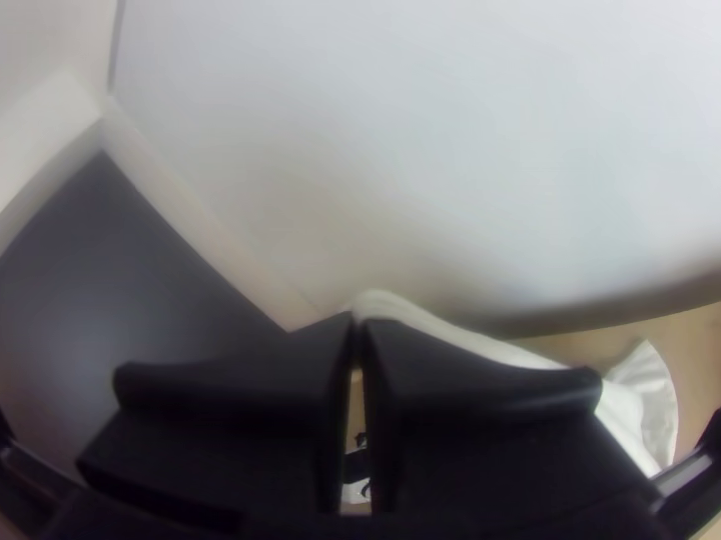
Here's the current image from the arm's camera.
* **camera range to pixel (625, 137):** 35.9 cm
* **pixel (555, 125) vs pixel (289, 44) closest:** pixel (555, 125)
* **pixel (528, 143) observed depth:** 45.5 cm
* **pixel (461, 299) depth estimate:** 84.3 cm
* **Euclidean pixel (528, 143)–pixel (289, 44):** 43.9 cm
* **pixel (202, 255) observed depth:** 166.0 cm
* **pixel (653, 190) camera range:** 38.7 cm
